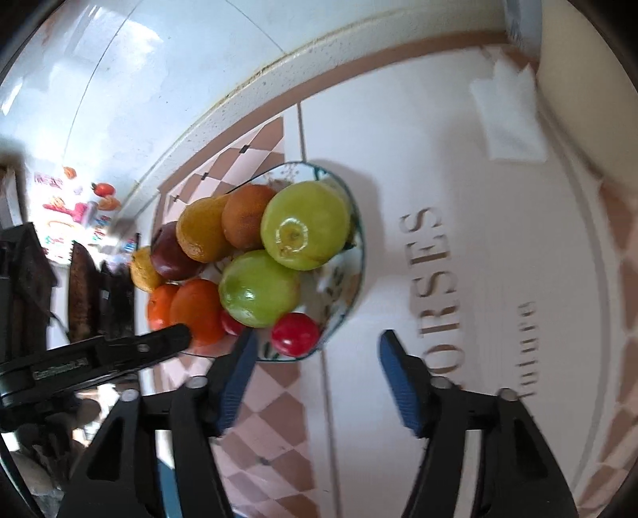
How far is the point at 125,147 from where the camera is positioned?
0.902ft

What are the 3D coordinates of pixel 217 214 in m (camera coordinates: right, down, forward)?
(-0.083, -0.046, 0.189)

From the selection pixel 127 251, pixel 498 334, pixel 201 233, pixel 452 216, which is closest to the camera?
pixel 498 334

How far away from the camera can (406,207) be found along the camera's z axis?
0.535 feet

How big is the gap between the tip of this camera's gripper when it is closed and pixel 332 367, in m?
0.059

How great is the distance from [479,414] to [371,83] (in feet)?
0.892

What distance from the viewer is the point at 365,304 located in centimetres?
16.9

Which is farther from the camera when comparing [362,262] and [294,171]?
[294,171]

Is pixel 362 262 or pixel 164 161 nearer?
pixel 362 262

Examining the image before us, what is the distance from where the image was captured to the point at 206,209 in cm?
18.8

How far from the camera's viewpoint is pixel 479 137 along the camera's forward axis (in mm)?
137

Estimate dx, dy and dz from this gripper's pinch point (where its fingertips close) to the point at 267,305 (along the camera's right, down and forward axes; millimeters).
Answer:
(-32, -15, 22)

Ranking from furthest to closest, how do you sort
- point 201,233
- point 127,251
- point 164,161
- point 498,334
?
1. point 127,251
2. point 164,161
3. point 201,233
4. point 498,334

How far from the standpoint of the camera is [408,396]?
0.249ft

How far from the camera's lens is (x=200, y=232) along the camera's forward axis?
0.185 m

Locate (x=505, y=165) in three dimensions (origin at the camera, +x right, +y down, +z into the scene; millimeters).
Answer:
(135, -76, 126)

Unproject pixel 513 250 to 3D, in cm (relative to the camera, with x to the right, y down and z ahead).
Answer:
(12.7, -1.3, 12.1)

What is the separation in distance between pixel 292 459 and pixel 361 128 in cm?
30.8

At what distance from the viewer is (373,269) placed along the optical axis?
17.0cm

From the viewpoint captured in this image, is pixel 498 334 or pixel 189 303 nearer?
pixel 498 334

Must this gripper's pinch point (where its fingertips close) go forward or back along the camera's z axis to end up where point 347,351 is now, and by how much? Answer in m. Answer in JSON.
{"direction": "forward", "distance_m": 0.041}

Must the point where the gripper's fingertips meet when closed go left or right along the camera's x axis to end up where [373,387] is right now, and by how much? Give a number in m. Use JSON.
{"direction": "right", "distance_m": 0.038}

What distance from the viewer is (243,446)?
0.683ft

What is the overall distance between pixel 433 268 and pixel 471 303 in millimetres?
35

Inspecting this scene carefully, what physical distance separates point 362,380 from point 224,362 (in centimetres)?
10.9

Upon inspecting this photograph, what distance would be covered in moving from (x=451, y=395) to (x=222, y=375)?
0.081m

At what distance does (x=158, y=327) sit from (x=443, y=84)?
1.215 feet
